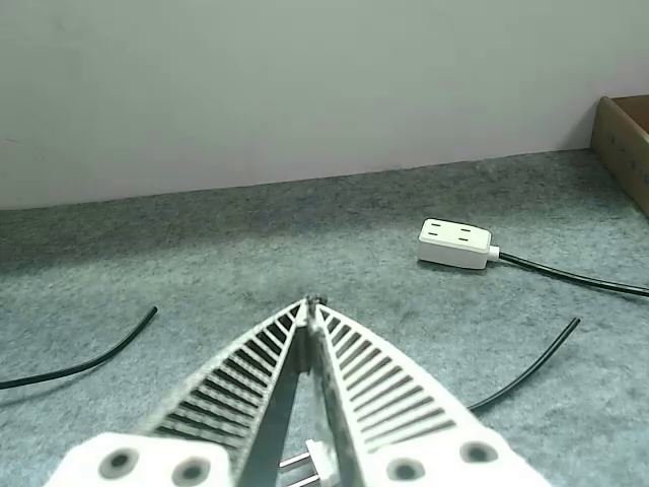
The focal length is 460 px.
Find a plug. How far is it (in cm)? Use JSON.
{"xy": [447, 242], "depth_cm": 32.3}
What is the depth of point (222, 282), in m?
0.35
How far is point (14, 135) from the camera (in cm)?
45.5
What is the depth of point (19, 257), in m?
0.42
